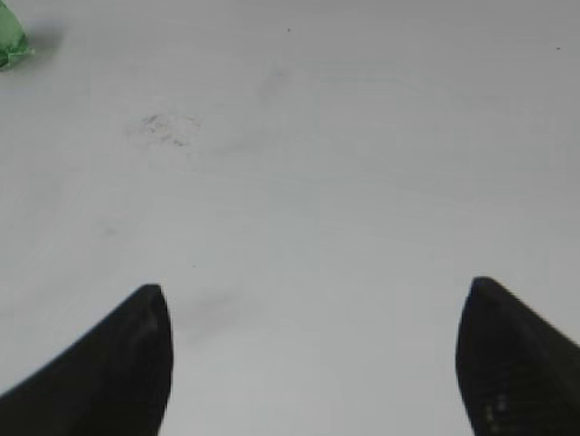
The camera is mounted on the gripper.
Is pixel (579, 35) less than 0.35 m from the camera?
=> No
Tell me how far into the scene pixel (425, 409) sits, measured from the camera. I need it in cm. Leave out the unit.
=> 33
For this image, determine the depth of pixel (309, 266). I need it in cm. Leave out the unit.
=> 39
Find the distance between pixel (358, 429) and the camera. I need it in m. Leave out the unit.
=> 0.33
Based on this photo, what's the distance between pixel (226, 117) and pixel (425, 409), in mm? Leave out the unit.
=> 283
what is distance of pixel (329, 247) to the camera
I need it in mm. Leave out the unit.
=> 400
